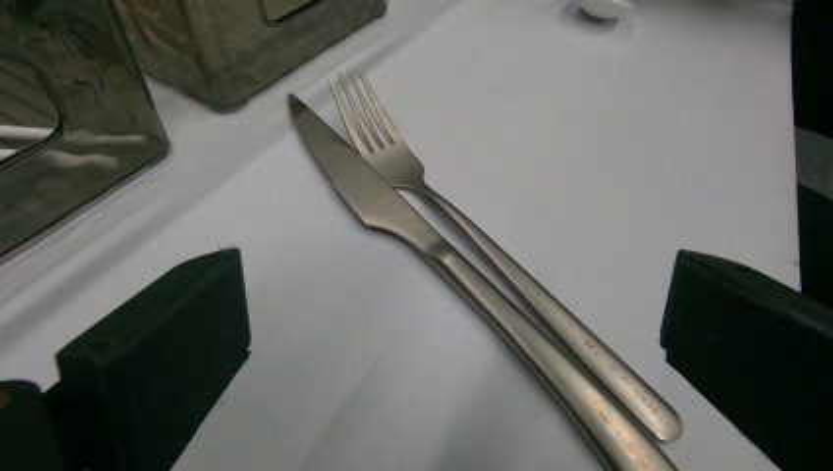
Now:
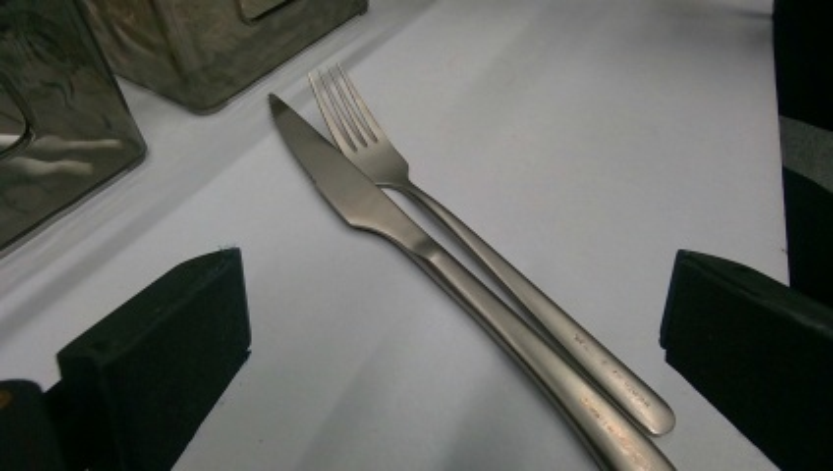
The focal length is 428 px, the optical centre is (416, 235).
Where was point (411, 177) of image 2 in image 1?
[426, 180]
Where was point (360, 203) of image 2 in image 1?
[376, 203]
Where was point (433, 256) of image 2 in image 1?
[446, 257]
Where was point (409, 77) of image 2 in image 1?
[426, 81]
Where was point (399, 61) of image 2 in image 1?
[416, 65]
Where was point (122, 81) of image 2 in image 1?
[148, 79]
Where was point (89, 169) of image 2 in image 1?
[115, 164]
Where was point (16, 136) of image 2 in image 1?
[49, 130]
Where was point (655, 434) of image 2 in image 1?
[662, 440]
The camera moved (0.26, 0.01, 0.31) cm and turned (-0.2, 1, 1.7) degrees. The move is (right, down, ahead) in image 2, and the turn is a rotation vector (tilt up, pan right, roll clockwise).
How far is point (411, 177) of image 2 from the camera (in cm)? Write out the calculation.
Match in image 1: (426, 180)
Lens distortion: small
Corrected for the turn = (426, 180) rotated by (0.2, -1, -1.7) degrees = (417, 178)
Shift in x = 417 - 411 = 6 px, too small to triangulate
Depth by eye: about 19.4 cm
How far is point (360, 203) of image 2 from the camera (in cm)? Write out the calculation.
Match in image 1: (376, 203)
Lens distortion: small
Corrected for the turn = (376, 203) rotated by (0.2, -1, -1.7) degrees = (367, 203)
Shift in x = 367 - 360 = 7 px, too small to triangulate
Depth by eye: about 17.7 cm
